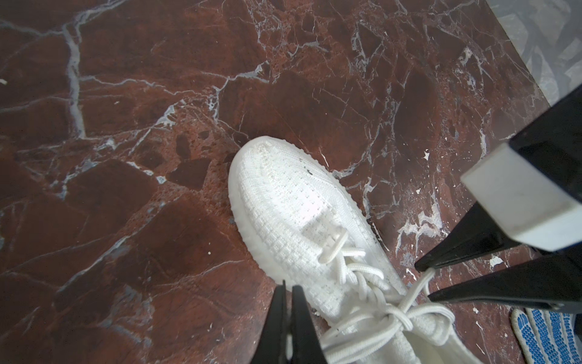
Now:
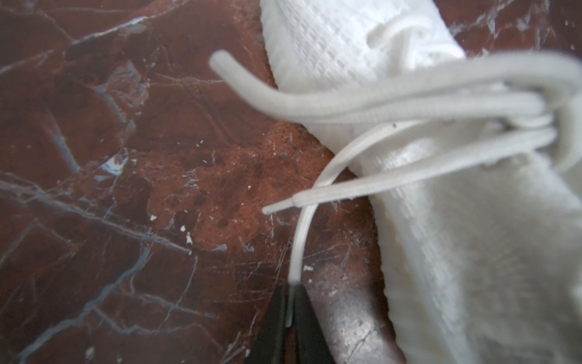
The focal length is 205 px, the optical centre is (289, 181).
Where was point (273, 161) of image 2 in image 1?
[265, 314]
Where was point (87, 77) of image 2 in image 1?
[87, 318]
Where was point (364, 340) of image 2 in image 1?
out of view
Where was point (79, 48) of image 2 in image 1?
[68, 292]
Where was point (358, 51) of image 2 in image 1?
[314, 266]
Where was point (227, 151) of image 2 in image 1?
[232, 323]
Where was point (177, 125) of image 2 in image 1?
[187, 322]
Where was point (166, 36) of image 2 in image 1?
[153, 248]
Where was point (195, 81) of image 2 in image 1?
[191, 278]
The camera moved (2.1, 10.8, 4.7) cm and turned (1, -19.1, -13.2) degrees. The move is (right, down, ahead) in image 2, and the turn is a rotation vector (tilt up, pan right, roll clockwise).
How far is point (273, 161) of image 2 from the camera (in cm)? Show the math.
Same point in image 1: (265, 314)
Lens distortion: small, but non-square pixels can throw off triangulation
Depth by eye ≈ 11.1 cm
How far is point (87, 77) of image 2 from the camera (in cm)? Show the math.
Same point in image 1: (87, 318)
Lens distortion: small, but non-square pixels can throw off triangulation
Depth by eye ≈ 11.2 cm
